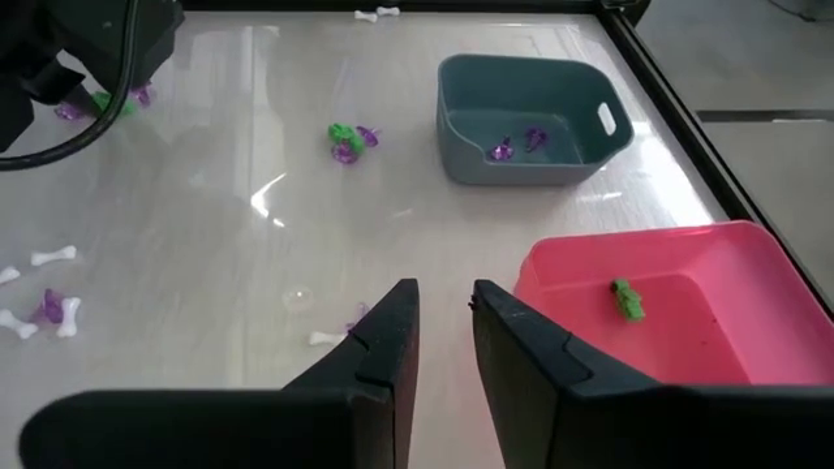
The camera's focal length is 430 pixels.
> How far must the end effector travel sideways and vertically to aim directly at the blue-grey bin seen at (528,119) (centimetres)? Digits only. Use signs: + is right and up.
[9.8, 1.4]
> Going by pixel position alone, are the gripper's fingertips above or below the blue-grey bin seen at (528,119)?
below
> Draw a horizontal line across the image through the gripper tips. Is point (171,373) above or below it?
below
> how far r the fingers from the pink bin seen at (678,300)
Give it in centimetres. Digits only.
29.7
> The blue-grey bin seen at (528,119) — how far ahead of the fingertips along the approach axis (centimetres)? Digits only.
32.4
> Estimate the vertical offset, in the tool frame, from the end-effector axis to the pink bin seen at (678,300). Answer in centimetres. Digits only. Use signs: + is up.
-11.0
